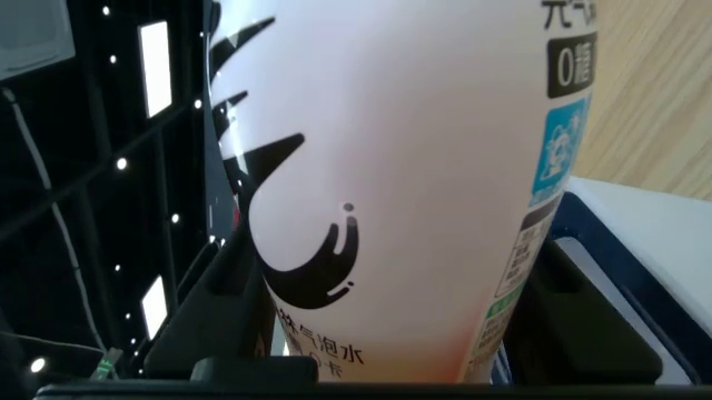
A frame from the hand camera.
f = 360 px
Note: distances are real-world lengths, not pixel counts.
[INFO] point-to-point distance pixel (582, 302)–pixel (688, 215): 3 in
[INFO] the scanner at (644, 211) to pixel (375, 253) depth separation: 2 in
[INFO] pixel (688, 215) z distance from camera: 5 in
